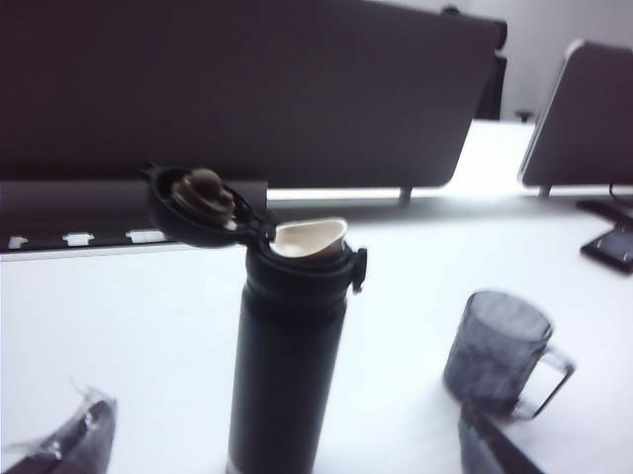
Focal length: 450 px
> What depth would a depth sensor at the camera report for the cup seen at column 495, row 351, in inches? No need to be exact. Reply in plain English.
Its depth is about 15 inches.
> camera distance: the thermos seen at column 287, row 366 less than the spot at column 126, row 196? True or false?
True
> From the thermos seen at column 287, row 366, how far is the spot at column 504, row 264, in inches? No need to be exact. Reply in plain English.
My estimate is 22 inches.
> Tell me the distance from the viewpoint to the beige spout seen at column 309, row 237. In inches, please. No need to be exact. Reply in plain English.
10 inches or so.
> Need the closer of the spot at column 13, row 428 and the spot at column 504, row 264 to the camera. Reply in plain English.
The spot at column 13, row 428 is closest.
> Say the depth of the spot at column 533, row 447. In inches, please. No need to be exact. Reply in plain English.
Around 16 inches.
> From the camera's point of view, which is nearer: the spot at column 257, row 120 or the spot at column 188, row 397? Reply in plain English.
The spot at column 188, row 397 is nearer the lens.
> The spot at column 37, row 375 — depth, in inches? No need to be exact. Reply in plain English.
Around 15 inches.
